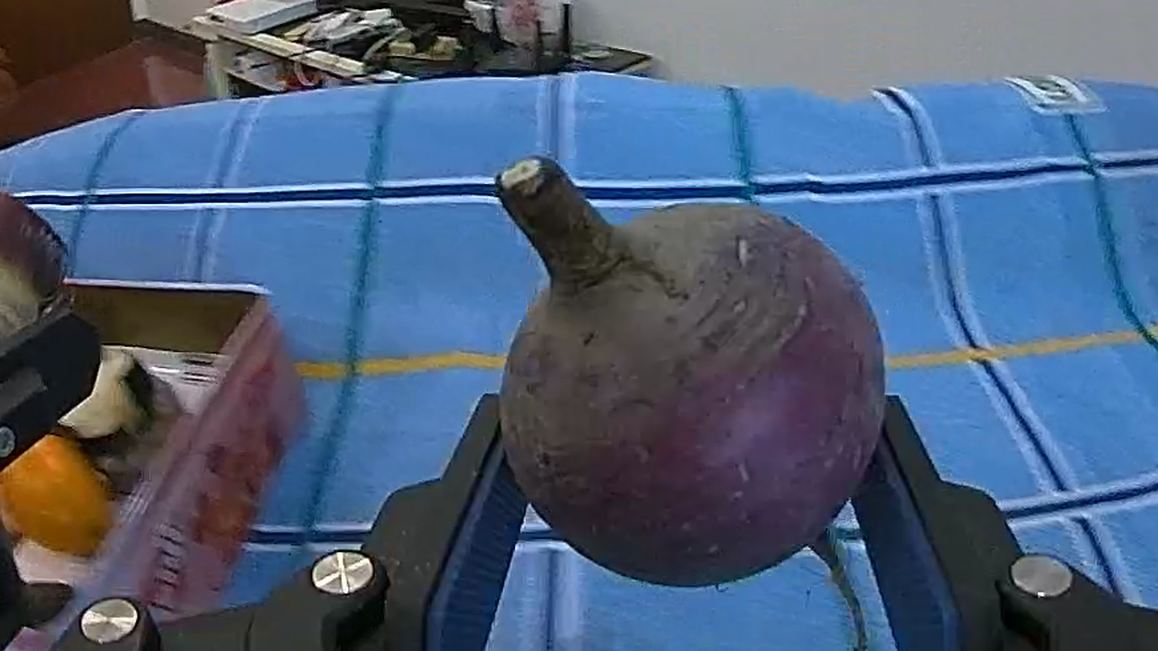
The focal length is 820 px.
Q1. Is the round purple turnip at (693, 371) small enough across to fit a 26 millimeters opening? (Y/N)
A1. N

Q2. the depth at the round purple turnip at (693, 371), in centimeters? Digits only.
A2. 8.5

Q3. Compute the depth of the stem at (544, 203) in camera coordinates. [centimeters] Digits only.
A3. 8.9

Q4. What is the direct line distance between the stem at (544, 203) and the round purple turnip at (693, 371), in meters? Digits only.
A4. 0.024

